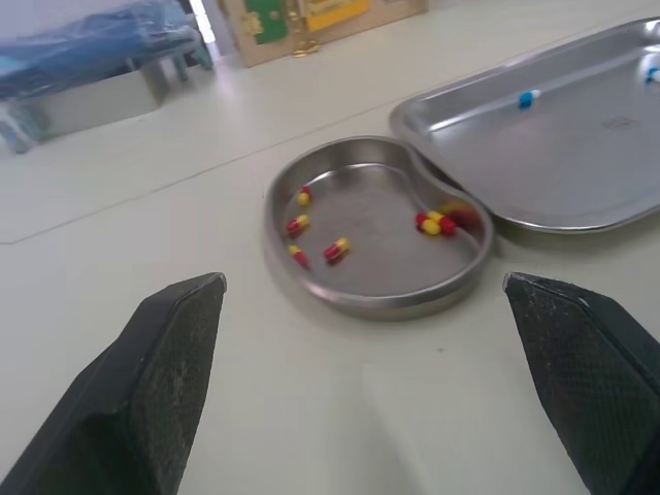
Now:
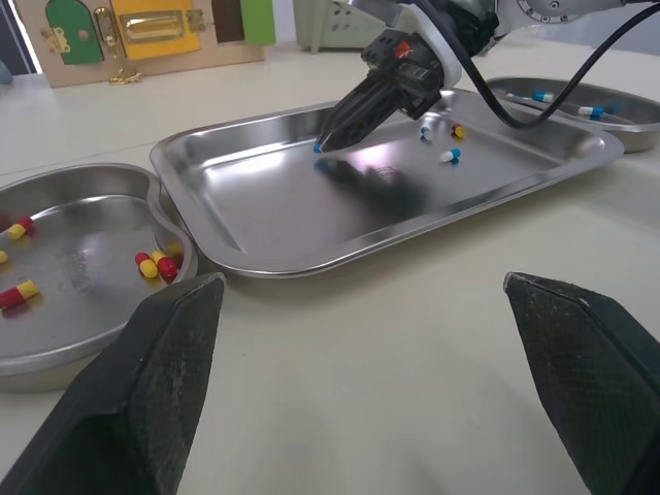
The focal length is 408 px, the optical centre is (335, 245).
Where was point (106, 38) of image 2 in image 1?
[290, 14]
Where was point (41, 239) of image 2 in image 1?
[323, 204]
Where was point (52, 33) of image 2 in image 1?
[248, 18]
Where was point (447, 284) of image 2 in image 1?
out of view
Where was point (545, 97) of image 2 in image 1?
out of view
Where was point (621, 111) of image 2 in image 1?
out of view
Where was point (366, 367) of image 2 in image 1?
out of view
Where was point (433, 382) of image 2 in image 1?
out of view
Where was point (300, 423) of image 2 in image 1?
hidden
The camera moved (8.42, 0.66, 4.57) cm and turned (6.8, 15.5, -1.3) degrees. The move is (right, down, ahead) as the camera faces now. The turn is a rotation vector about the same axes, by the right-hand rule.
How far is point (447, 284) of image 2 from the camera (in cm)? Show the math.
In image 1: out of view, so can't triangulate
Depth by eye ≈ 19.7 cm
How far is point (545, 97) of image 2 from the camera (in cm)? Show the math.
In image 1: out of view, so can't triangulate
Depth by eye ≈ 42.3 cm
